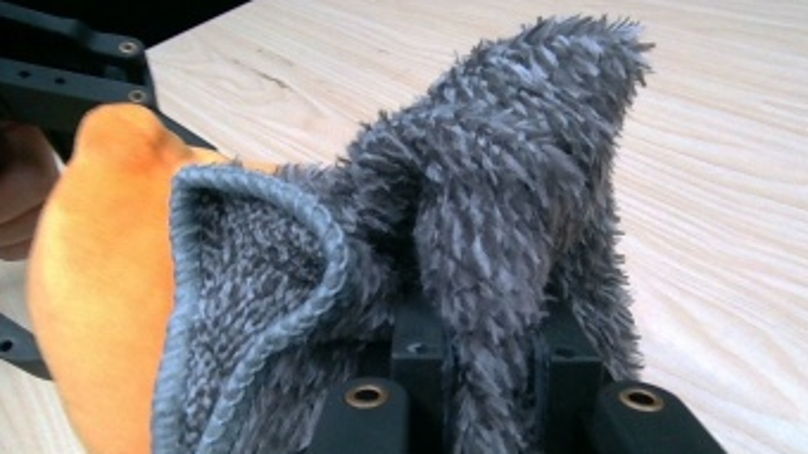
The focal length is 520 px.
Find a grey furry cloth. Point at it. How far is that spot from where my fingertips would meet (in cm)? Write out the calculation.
Where the fingertips would meet: pixel (463, 305), depth: about 11.2 cm
Grey furry cloth: pixel (462, 205), depth: about 8.1 cm
Ahead = object depth - fingertip depth = 8.1 - 11.2 = -3.1 cm
Right of the fingertips: about -0.3 cm
Down from the fingertips: about -1.7 cm
Distance = sqrt(ahead^2 + right^2 + down^2) = sqrt((-3.1)^2 + (-0.3)^2 + (-1.7)^2) = 3.5 cm
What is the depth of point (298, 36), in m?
0.471
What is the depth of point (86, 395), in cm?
12.1
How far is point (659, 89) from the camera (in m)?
0.329
